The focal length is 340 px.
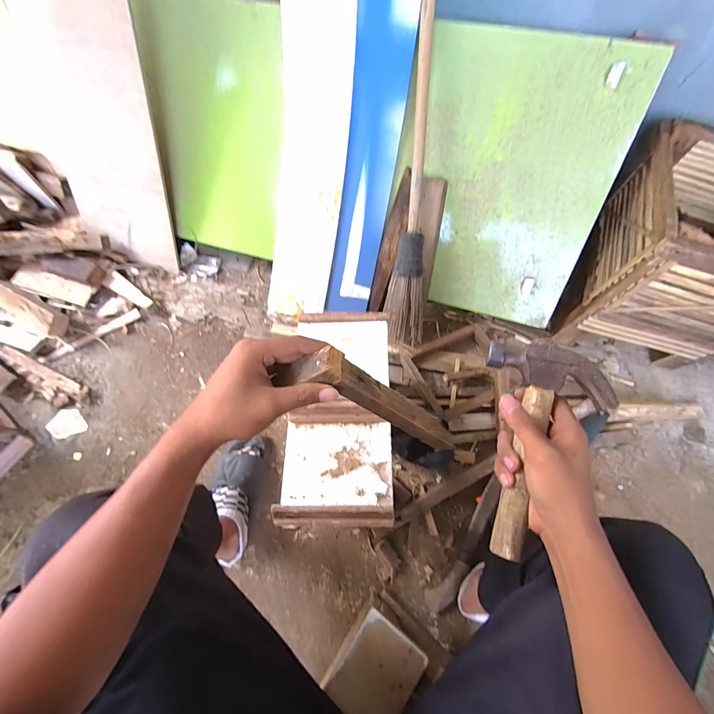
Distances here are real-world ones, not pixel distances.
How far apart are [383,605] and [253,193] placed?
110.8 cm

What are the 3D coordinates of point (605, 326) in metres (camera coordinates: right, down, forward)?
(0.604, -0.075, 0.820)

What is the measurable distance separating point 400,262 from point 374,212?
162 millimetres

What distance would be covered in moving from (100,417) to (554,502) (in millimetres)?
1093

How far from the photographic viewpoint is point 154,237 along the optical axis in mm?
1055

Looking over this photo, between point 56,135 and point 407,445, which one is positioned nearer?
point 407,445

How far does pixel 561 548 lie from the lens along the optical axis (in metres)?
0.296

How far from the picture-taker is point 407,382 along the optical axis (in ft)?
3.033

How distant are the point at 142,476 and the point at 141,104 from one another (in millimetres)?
965

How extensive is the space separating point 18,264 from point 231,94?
2.973ft

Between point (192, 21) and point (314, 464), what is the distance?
1068 millimetres

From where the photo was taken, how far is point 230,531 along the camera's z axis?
0.690 meters

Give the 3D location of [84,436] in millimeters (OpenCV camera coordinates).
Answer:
(-740, 215, 916)

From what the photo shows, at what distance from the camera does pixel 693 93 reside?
713 mm

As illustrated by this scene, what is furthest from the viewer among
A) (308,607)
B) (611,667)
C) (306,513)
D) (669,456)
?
(669,456)

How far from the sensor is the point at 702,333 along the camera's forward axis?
0.743 m

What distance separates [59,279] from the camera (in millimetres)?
1075

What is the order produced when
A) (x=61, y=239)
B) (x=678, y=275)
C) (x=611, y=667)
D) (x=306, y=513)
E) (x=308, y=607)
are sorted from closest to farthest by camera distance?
(x=611, y=667) < (x=306, y=513) < (x=678, y=275) < (x=308, y=607) < (x=61, y=239)

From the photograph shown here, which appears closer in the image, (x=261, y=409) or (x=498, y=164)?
(x=261, y=409)

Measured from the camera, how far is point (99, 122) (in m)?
0.910

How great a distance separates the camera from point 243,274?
1.106 metres

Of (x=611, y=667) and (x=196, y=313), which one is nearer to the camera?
(x=611, y=667)

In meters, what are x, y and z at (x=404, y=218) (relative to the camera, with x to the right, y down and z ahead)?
(0.117, -0.341, 0.831)
